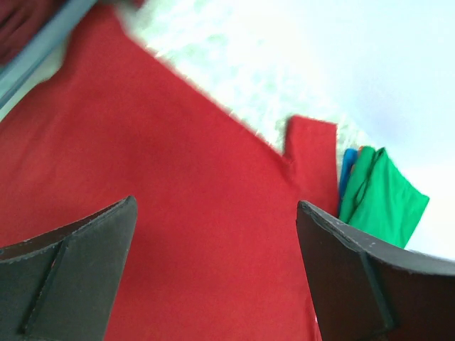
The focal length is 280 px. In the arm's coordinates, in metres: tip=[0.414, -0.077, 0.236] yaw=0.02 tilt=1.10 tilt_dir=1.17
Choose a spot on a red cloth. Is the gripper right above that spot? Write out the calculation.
Red cloth: pixel (116, 128)
Where the gripper would land: (100, 196)
Offset right in the image ≈ 0.014 m
Offset up in the image ≈ 0.081 m
Image right, in the arm's axes = (cos(yaw), sin(yaw)) = (cos(0.02), sin(0.02)) = (1.000, 0.020)
Image up, in the arm's axes = (-sin(yaw), cos(yaw)) = (-0.020, 1.000)
Move = offset right · image right + offset up · image up = 0.014 · (1.000, 0.020) + 0.081 · (-0.020, 1.000) = (0.012, 0.081) m
Goal = tip + move = (0.414, -0.077) + (0.012, 0.081) = (0.426, 0.004) m
Length of the move = √(0.012² + 0.081²) = 0.082 m
Lined up (within 0.02 m)? 0.082 ≥ 0.02, so no
